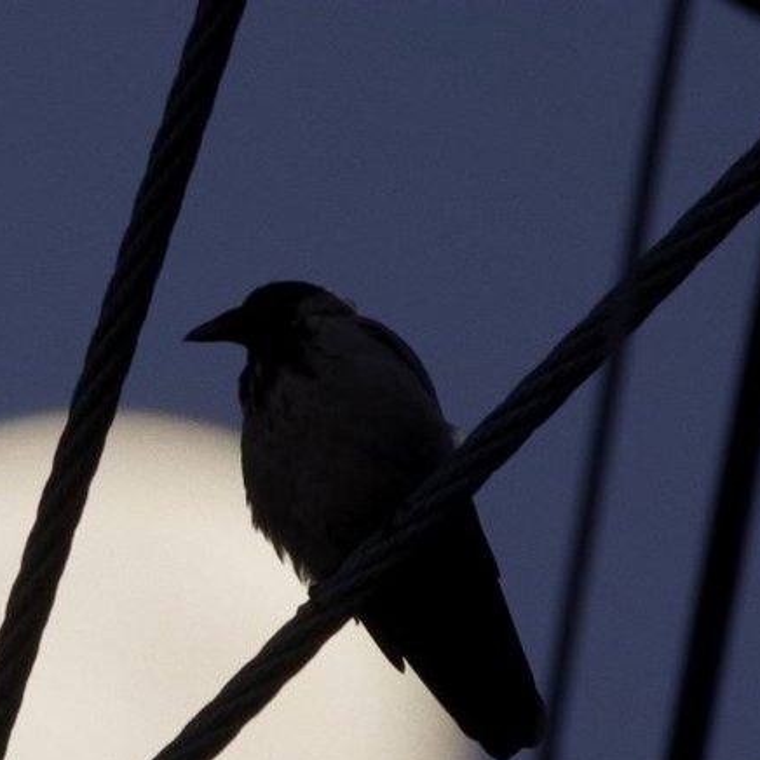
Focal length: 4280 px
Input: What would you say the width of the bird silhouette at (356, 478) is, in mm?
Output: About 146 millimeters
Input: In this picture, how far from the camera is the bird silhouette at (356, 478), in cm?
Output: About 310.1 centimeters
